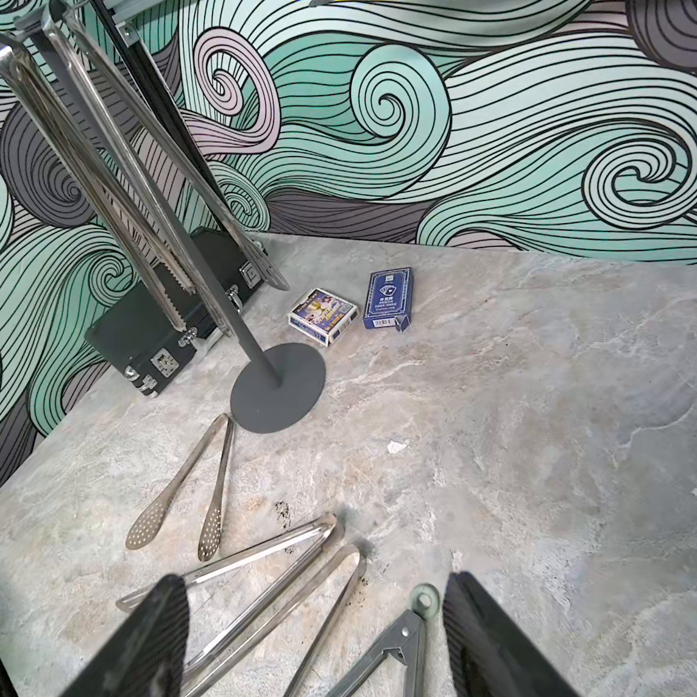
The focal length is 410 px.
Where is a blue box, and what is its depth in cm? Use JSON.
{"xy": [391, 285], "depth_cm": 59.3}
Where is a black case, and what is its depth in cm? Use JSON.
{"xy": [131, 333], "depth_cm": 68.1}
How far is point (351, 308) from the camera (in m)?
0.59
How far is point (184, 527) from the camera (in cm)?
49.1
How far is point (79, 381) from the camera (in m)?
0.78
